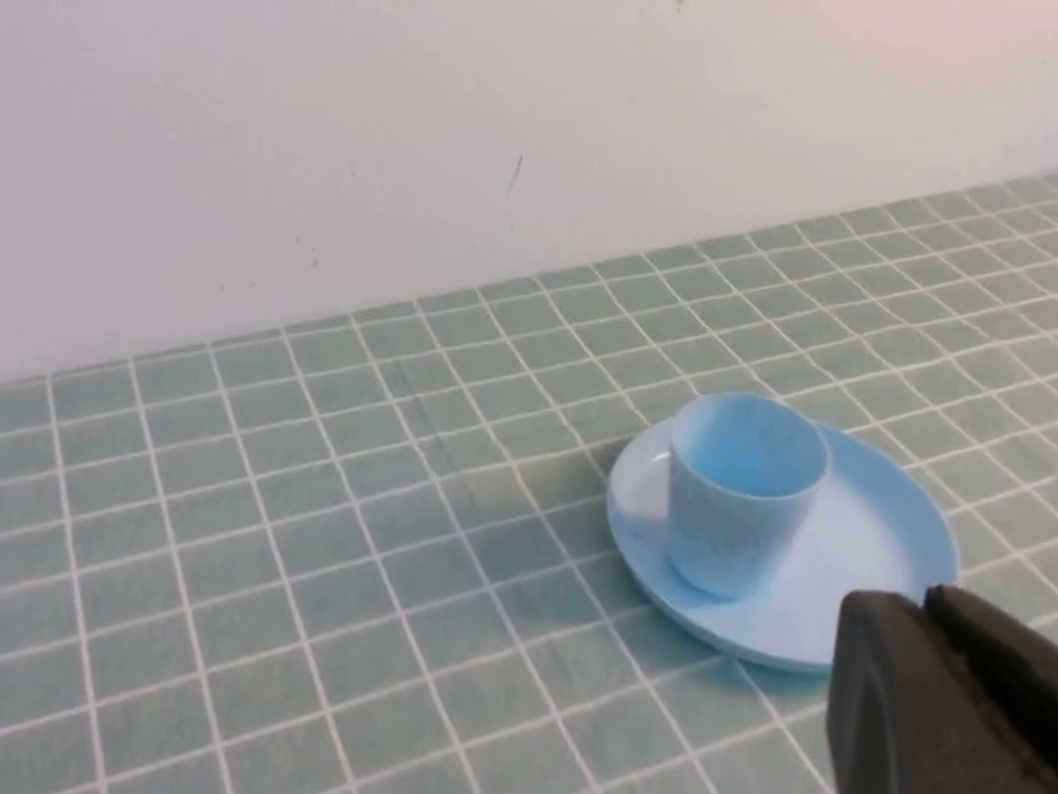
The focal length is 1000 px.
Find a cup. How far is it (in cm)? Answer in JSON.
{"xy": [748, 459], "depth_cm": 50.9}
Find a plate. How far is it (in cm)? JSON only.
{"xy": [876, 533], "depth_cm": 54.1}
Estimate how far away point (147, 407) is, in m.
0.577
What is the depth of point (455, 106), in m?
0.602
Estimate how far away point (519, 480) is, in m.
0.557
